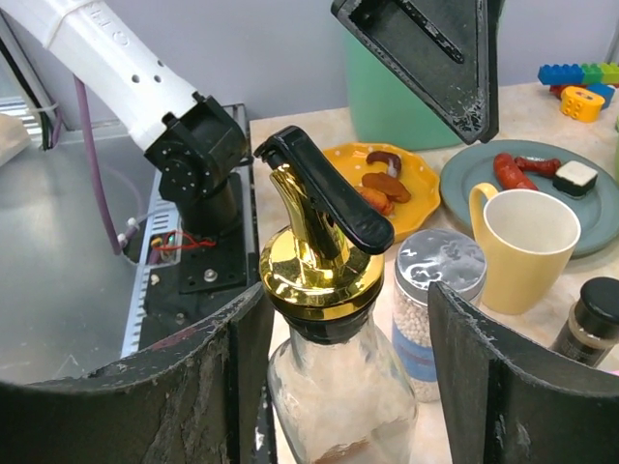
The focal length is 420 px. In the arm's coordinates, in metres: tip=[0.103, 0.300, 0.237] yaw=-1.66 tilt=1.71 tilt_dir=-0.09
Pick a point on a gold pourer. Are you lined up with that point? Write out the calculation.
Gold pourer: at (323, 260)
Where the gripper would land if it went straight down: below the picture
Offset right in the picture: about -0.006 m
Offset up in the picture: about -0.022 m (as if seen from straight overhead; perspective puts the point's pixel above the landing spot)
Picture right, in the arm's axes = (cos(yaw), sin(yaw)) = (cos(-1.66), sin(-1.66)) = (-0.089, -0.996)
Picture up, in the arm's axes = (-sin(yaw), cos(yaw)) = (0.996, -0.089)
Move = offset right * picture right + offset up * picture up = -0.006 * (-0.089, -0.996) + (-0.022) * (0.996, -0.089) = (-0.021, 0.008) m
Target = tip + move = (0.103, 0.300) + (-0.021, 0.008) = (0.082, 0.308) m
Distance to move = sqrt((-0.021)^2 + 0.008^2) = 0.022 m
Lined up (within 0.02 m)? 0.022 >= 0.02, so no
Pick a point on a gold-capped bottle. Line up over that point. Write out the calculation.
Gold-capped bottle: at (342, 396)
Where the gripper would land if it went straight down: below the picture
Offset right in the picture: about -0.004 m
Offset up in the picture: about -0.027 m (as if seen from straight overhead; perspective puts the point's pixel above the landing spot)
Picture right, in the arm's axes = (cos(yaw), sin(yaw)) = (cos(-1.66), sin(-1.66)) = (-0.089, -0.996)
Picture up, in the arm's axes = (-sin(yaw), cos(yaw)) = (0.996, -0.089)
Move = offset right * picture right + offset up * picture up = -0.004 * (-0.089, -0.996) + (-0.027) * (0.996, -0.089) = (-0.027, 0.006) m
Target = tip + move = (0.103, 0.300) + (-0.027, 0.006) = (0.076, 0.306) m
Distance to move = sqrt((-0.027)^2 + 0.006^2) = 0.028 m
Already lined up (within 0.02 m)? 0.028 >= 0.02, so no
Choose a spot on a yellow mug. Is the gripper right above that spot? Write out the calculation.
Yellow mug: at (525, 222)
Where the gripper would land if it went straight down: below the picture
Offset right in the picture: about 0.159 m
Offset up in the picture: about 0.204 m
Picture right, in the arm's axes = (cos(yaw), sin(yaw)) = (cos(-1.66), sin(-1.66)) = (-0.089, -0.996)
Picture up, in the arm's axes = (-sin(yaw), cos(yaw)) = (0.996, -0.089)
Move = offset right * picture right + offset up * picture up = 0.159 * (-0.089, -0.996) + 0.204 * (0.996, -0.089) = (0.189, -0.177) m
Target = tip + move = (0.103, 0.300) + (0.189, -0.177) = (0.292, 0.123) m
Distance to move = sqrt(0.189^2 + (-0.177)^2) = 0.259 m
Lined up (within 0.02 m)? 0.259 >= 0.02, so no
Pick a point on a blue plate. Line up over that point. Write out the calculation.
Blue plate: at (602, 212)
Where the gripper would land if it went straight down: below the picture
Offset right in the picture: about 0.289 m
Offset up in the picture: about 0.284 m
Picture right, in the arm's axes = (cos(yaw), sin(yaw)) = (cos(-1.66), sin(-1.66)) = (-0.089, -0.996)
Picture up, in the arm's axes = (-sin(yaw), cos(yaw)) = (0.996, -0.089)
Move = offset right * picture right + offset up * picture up = 0.289 * (-0.089, -0.996) + 0.284 * (0.996, -0.089) = (0.257, -0.313) m
Target = tip + move = (0.103, 0.300) + (0.257, -0.313) = (0.360, -0.013) m
Distance to move = sqrt(0.257^2 + (-0.313)^2) = 0.405 m
Already lined up (within 0.02 m)? 0.405 >= 0.02, so no
